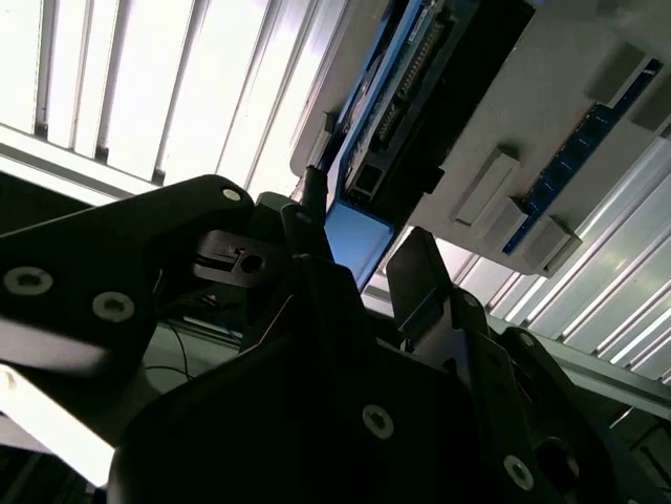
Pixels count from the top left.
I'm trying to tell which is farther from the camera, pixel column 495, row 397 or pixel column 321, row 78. pixel column 321, row 78
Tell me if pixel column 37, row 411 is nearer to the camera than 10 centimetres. yes
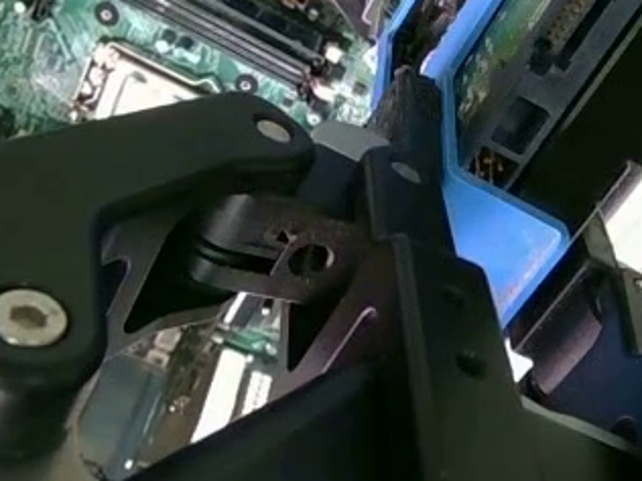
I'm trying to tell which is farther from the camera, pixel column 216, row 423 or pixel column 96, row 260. pixel column 216, row 423
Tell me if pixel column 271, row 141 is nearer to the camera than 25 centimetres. yes
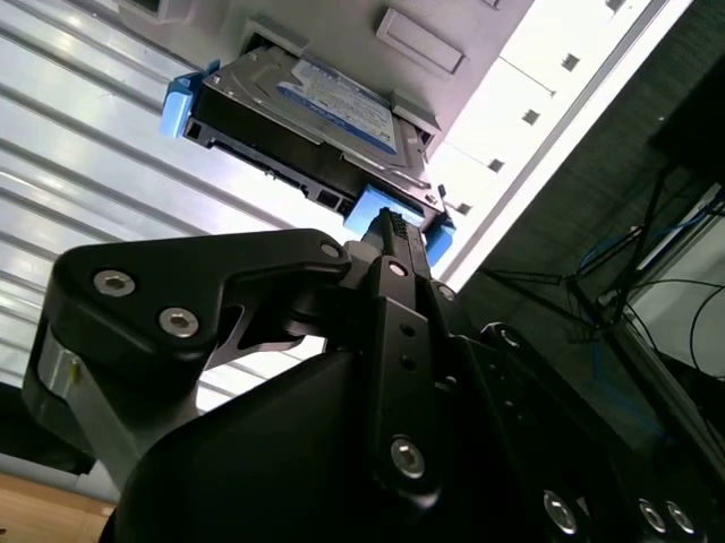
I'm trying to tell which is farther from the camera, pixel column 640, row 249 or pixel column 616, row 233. pixel column 616, row 233
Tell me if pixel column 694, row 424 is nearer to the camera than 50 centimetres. no
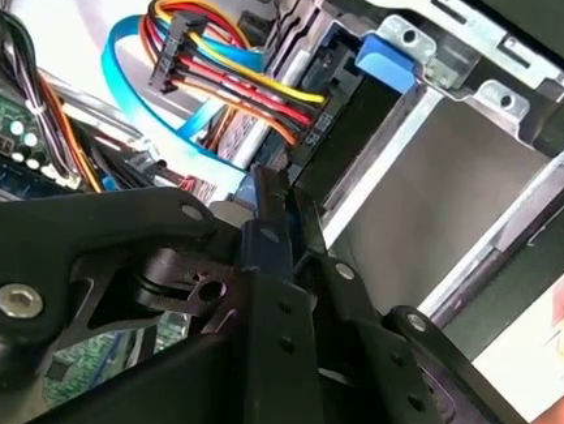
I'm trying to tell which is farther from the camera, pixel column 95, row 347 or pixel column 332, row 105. pixel column 95, row 347
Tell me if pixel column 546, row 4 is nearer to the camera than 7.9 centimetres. no
